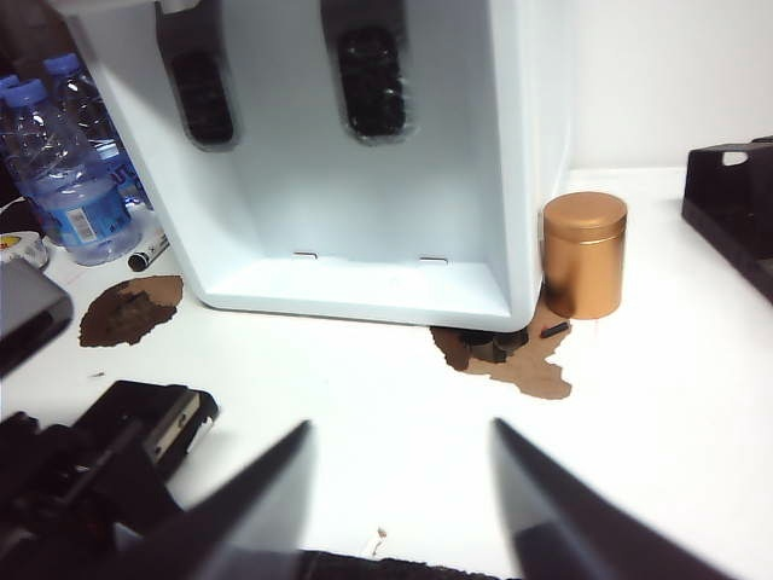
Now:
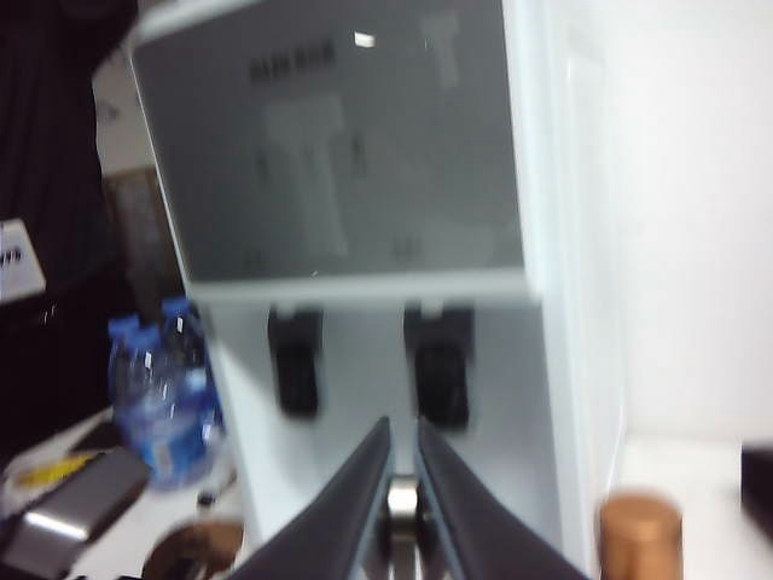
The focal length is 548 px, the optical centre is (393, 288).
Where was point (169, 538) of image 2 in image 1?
[108, 303]
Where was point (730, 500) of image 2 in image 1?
[672, 210]
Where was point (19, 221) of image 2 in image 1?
out of view
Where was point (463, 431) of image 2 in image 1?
[399, 141]
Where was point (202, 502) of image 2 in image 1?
[137, 268]
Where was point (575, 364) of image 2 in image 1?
[525, 35]
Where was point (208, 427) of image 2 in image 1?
[132, 200]
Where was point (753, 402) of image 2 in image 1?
[702, 115]
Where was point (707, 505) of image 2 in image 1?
[647, 216]
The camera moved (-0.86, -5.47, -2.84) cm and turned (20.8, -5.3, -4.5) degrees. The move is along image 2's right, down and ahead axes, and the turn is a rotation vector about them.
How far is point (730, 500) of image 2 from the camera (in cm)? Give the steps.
In image 1: (672, 210)
Lens distortion: small
Corrected for the turn = (672, 210) rotated by (-20.8, 5.3, 4.5) degrees = (744, 439)
Shift in y = 439 - 500 = -61 px
Pixels from centre = 439 - 288 = 151 px
Depth = (focal length · move down - pixels from centre · move ahead) / shift = (548 · (-5.47) - 151 · (-2.84)) / (-61) = (-2997.56 - (-428.84)) / (-61) = -2568.72 / (-61) = 42.1 cm
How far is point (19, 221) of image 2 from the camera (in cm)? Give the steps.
In image 1: out of view, so can't triangulate
Estimated depth ≈ 90.4 cm
